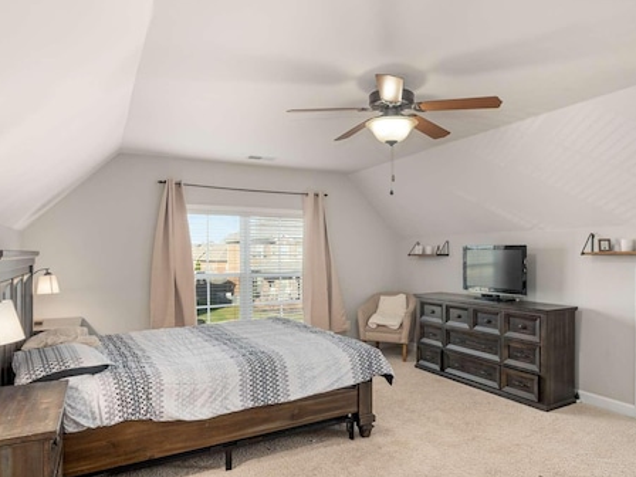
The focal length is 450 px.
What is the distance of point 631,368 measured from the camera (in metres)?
3.67

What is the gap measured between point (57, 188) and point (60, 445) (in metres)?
2.31

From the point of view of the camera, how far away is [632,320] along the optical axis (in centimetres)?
369

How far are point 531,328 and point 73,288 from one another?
15.0 ft

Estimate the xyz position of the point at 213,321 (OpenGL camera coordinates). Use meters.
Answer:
(-1.26, -1.01, -5.52)

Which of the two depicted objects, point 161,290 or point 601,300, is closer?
point 601,300

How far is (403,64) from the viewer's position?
262 cm

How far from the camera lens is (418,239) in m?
6.27

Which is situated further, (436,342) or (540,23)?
(436,342)

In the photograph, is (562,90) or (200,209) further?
(200,209)

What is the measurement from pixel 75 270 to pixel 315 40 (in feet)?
12.4

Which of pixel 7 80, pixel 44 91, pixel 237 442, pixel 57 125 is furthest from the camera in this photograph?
pixel 237 442

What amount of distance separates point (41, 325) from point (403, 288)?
14.4 ft

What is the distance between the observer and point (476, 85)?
116 inches

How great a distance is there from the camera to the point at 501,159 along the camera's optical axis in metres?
4.13

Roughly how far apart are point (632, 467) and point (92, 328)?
4.87 meters

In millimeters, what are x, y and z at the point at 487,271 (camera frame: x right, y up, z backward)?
(1839, -364, -4811)

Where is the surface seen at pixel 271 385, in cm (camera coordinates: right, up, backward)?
(-30, -98, -299)

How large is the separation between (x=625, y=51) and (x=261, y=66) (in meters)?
1.97

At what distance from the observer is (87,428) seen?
98.8 inches

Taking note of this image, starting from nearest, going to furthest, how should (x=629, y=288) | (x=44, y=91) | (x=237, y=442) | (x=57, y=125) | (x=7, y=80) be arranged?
(x=7, y=80)
(x=44, y=91)
(x=57, y=125)
(x=237, y=442)
(x=629, y=288)

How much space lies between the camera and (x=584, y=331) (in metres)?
4.07

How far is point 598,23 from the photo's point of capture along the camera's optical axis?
6.88ft
